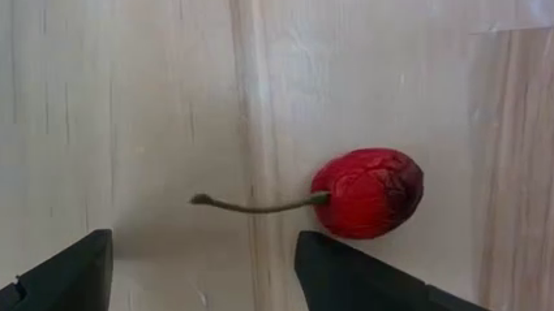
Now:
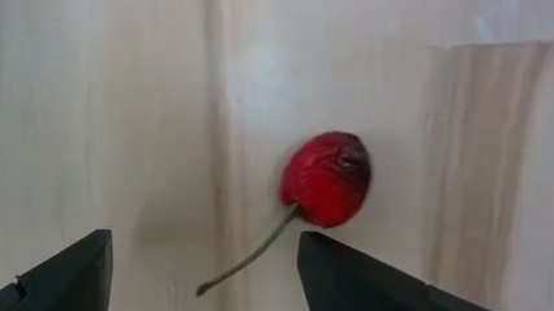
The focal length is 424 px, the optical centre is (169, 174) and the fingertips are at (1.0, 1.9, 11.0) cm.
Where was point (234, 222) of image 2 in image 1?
[269, 226]
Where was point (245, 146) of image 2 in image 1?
[279, 146]
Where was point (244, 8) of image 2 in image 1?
[275, 0]
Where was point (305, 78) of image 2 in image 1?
[342, 73]
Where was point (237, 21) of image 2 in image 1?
[268, 14]
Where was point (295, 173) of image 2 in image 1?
[334, 180]
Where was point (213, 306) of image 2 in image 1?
out of view
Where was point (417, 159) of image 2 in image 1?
[464, 154]
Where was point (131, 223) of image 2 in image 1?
[155, 227]
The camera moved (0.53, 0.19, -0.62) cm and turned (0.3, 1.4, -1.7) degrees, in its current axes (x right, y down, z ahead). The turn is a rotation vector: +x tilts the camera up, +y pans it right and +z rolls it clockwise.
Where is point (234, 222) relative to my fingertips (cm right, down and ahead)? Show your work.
Same point in image 1: (269, 226)
Lens distortion: small
Without the rotation = (269, 226) rotated by (-0.3, -1.4, 1.7) degrees = (257, 231)
Disparity in x = 257 - 234 = 23 px
Pixels from centre = 257 - 169 = 88 px
Depth = (focal length * move right - pixels from centre * move ahead) / disparity = (424 * 0.53 - 88 * (-0.62)) / 23 = (224.72 - (-54.56)) / 23 = 279.28 / 23 = 12.1 cm
Right of the camera = (x - centre x) * depth / focal length = (234 - 169) * 12.1 / 424 = 1.9 cm
Down from the camera = (y - centre y) * depth / focal length = (222 - 174) * 12.1 / 424 = 1.4 cm
From the fingertips = (right, down, depth) - fingertips = (1.9, 1.4, 12.1) - (1.0, 1.9, 11.0) = (0.9, -0.5, 1.1) cm
Between the fingers? maybe
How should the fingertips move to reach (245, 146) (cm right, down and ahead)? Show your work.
Same point in image 1: (279, 146)
Lens distortion: small
Without the rotation = (279, 146) rotated by (-0.3, -1.4, 1.7) degrees = (269, 151)
Disparity in x = 269 - 245 = 24 px
Pixels from centre = 269 - 169 = 100 px
Depth = (focal length * move right - pixels from centre * move ahead) / disparity = (424 * 0.53 - 100 * (-0.62)) / 24 = (224.72 - (-62)) / 24 = 286.72 / 24 = 11.9 cm
Right of the camera = (x - centre x) * depth / focal length = (245 - 169) * 11.9 / 424 = 2.1 cm
Down from the camera = (y - centre y) * depth / focal length = (146 - 174) * 11.9 / 424 = -0.8 cm
From the fingertips = (right, down, depth) - fingertips = (2.1, -0.8, 11.9) - (1.0, 1.9, 11.0) = (1.1, -2.7, 0.9) cm
Between the fingers? no
